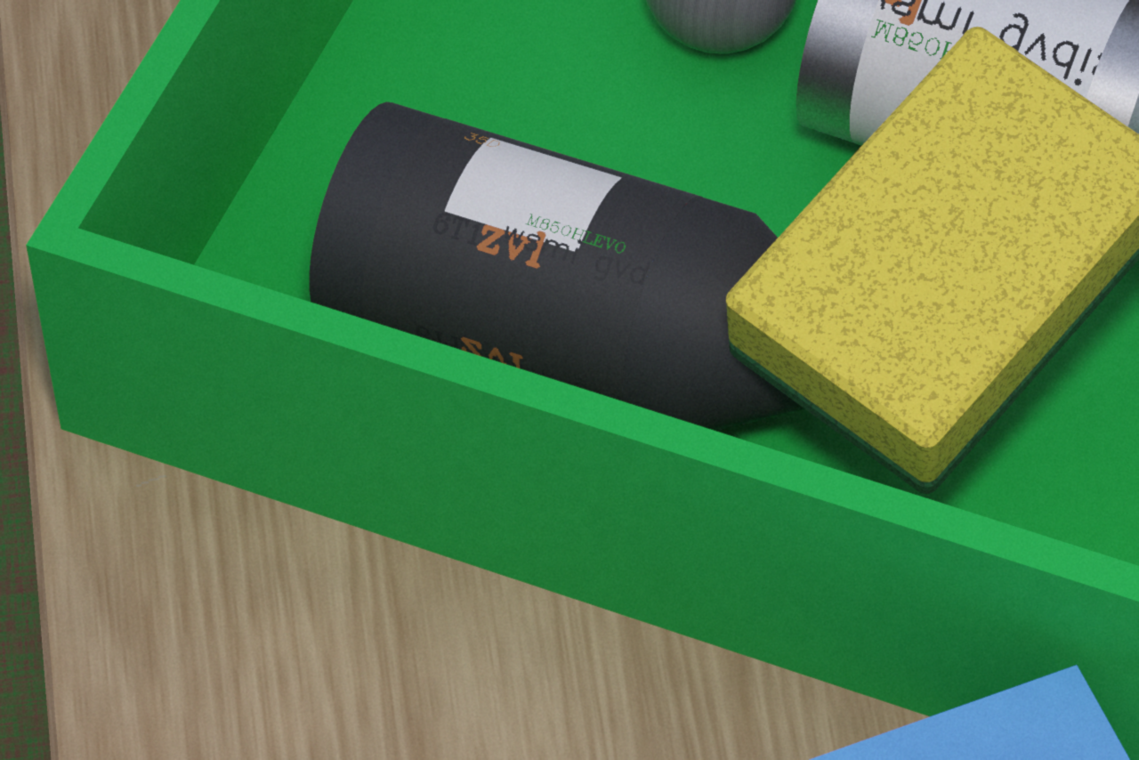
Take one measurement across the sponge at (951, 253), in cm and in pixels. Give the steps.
True size ≈ 10.2 cm
Edge pixels: (812, 413), (1088, 99)
Size in the image = √((1088 − 812)² + (413 − 99)²) = 418 px
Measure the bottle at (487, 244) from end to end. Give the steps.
True size ≈ 10.8 cm
Edge pixels: (326, 194), (727, 319)
Size in the image = √((727 − 326)² + (319 − 194)²) = 420 px
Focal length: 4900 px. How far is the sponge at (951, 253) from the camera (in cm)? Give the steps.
Depth = focal length × true size ÷ size in the image = 4900 × 10.2 ÷ 418 = 119.6 cm
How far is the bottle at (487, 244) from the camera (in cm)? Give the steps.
Depth = focal length × true size ÷ size in the image = 4900 × 10.8 ÷ 420 = 126.0 cm
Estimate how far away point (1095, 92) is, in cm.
124.4
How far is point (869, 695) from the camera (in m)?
1.202
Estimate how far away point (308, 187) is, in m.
1.304
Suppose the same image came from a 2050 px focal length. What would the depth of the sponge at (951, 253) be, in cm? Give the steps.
Depth = focal length × true size ÷ size in the image = 2050 × 10.2 ÷ 418 = 50.0 cm
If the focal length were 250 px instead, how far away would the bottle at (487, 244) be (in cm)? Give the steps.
Depth = focal length × true size ÷ size in the image = 250 × 10.8 ÷ 420 = 6.4 cm
